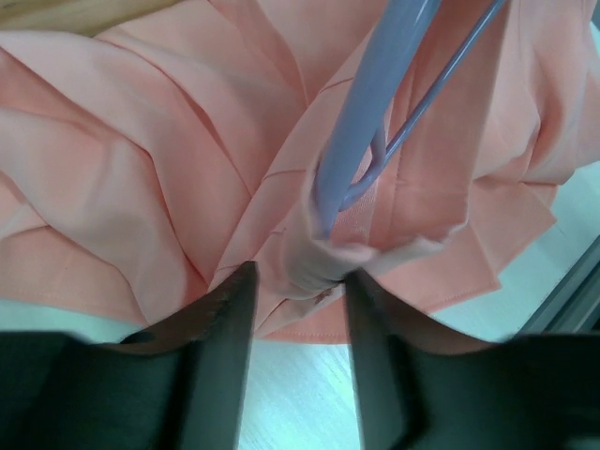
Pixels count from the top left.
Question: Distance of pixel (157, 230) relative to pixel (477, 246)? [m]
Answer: The direct distance between pixel (477, 246) and pixel (157, 230) works out to 0.212 metres.

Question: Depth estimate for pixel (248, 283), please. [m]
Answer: Along the camera's viewing axis, pixel (248, 283) is 0.130 metres out.

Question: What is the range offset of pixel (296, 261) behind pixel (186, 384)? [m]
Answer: Behind pixel (186, 384), at a greater camera distance, sits pixel (296, 261), by 0.069 metres.

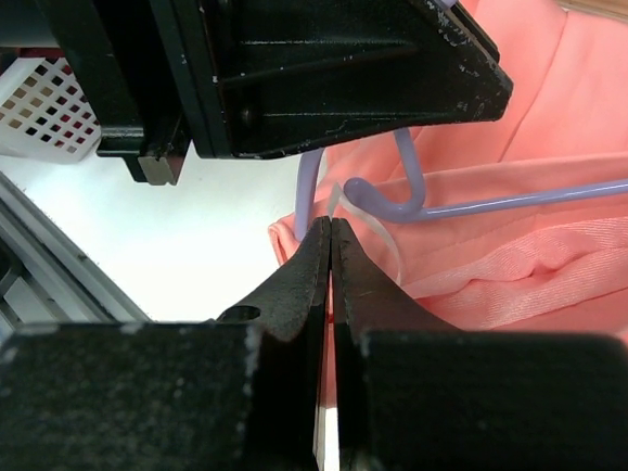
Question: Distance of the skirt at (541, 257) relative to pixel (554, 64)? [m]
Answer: The direct distance between pixel (554, 64) and the skirt at (541, 257) works out to 0.132 metres.

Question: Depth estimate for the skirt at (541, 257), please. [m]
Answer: Along the camera's viewing axis, the skirt at (541, 257) is 0.247 metres out.

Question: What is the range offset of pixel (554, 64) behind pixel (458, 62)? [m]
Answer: Behind pixel (458, 62), at a greater camera distance, sits pixel (554, 64), by 0.165 metres.

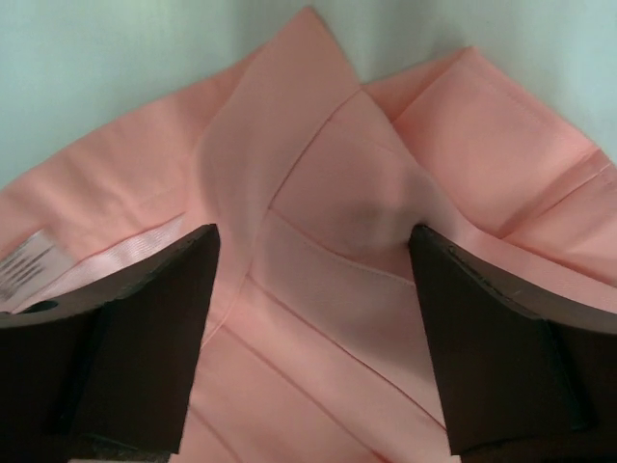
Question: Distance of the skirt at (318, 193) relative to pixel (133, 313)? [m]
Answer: The direct distance between pixel (133, 313) and the skirt at (318, 193) works out to 0.091 metres.

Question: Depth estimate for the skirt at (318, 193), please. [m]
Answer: Along the camera's viewing axis, the skirt at (318, 193) is 0.154 metres out.

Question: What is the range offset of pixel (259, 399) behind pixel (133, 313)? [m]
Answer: Behind pixel (133, 313), at a greater camera distance, sits pixel (259, 399), by 0.104 metres.

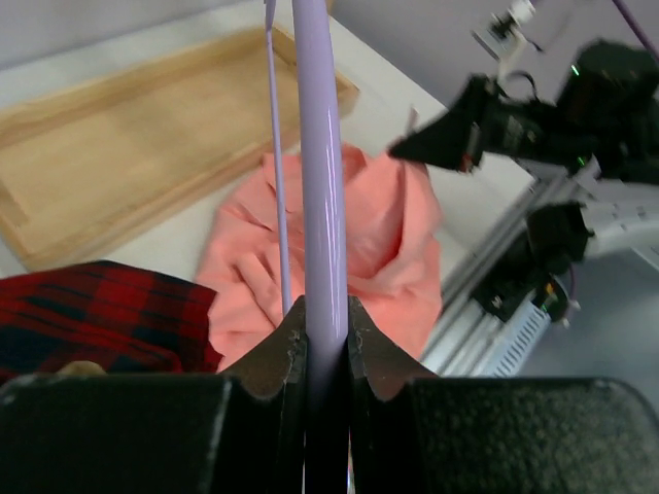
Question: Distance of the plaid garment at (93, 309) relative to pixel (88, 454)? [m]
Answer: The direct distance between pixel (88, 454) and the plaid garment at (93, 309) works out to 0.355 metres.

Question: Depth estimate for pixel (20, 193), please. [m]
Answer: Along the camera's viewing axis, pixel (20, 193) is 0.501 metres out.

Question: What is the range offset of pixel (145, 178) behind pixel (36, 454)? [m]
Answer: Behind pixel (36, 454), at a greater camera distance, sits pixel (145, 178), by 0.536 metres.

